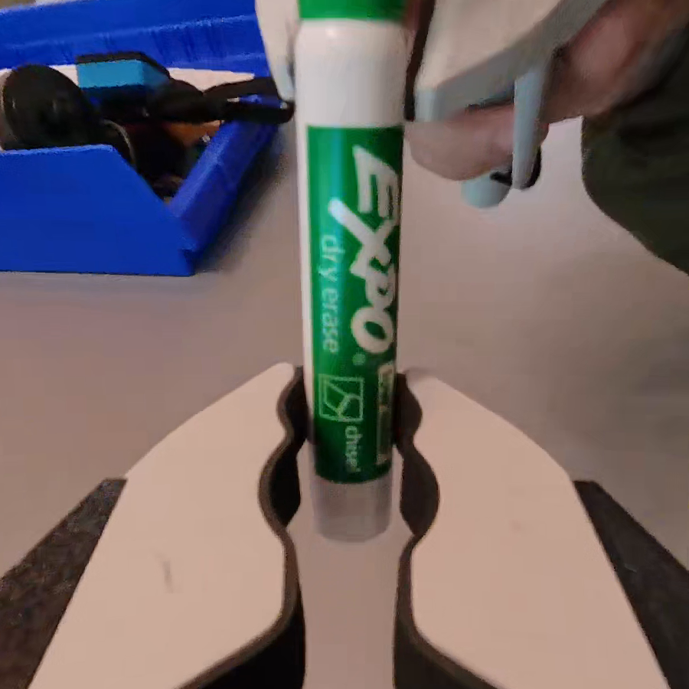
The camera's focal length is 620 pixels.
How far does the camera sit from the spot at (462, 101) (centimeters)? I'd say 10.2 cm.
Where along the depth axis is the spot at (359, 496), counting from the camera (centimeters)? That's 12.1 cm.
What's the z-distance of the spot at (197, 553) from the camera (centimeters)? The camera is 7.8 cm from the spot at (197, 553).
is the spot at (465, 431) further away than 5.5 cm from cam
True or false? true
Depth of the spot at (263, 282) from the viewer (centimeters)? Approximately 40.9 cm.
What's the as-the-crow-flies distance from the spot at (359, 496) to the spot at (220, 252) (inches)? 13.6 in
